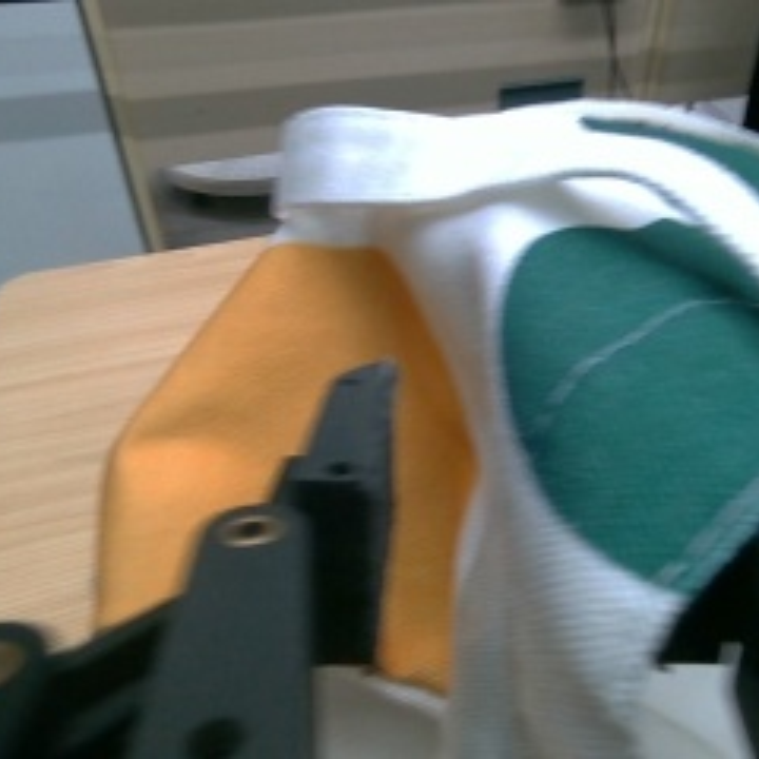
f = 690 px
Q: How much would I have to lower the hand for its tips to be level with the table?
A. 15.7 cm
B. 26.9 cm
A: A
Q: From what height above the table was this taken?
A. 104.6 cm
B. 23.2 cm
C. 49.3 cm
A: B
